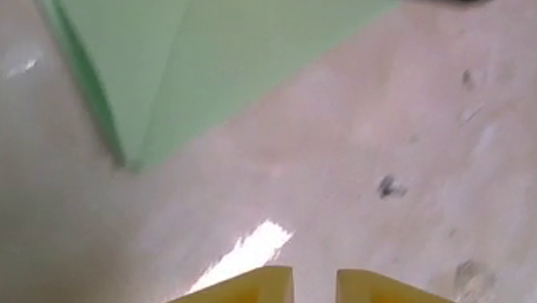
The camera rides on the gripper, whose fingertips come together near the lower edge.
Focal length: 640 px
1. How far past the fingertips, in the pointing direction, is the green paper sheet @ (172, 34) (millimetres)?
approx. 46 mm
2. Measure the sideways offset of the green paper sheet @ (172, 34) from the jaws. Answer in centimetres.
left: 2.9 cm
